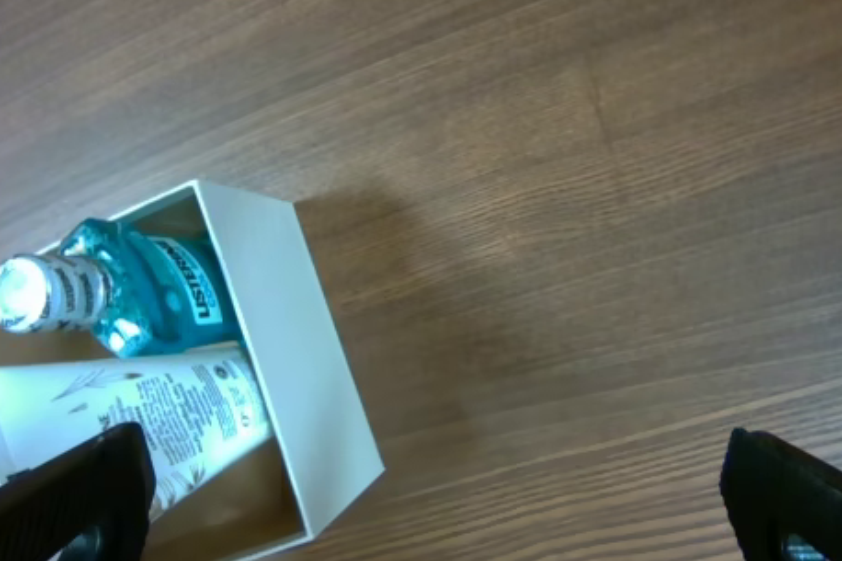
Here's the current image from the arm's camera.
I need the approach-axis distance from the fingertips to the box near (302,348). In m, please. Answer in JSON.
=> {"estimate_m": 0.205}
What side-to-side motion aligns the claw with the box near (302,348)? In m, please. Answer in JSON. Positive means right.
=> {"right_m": -0.085}
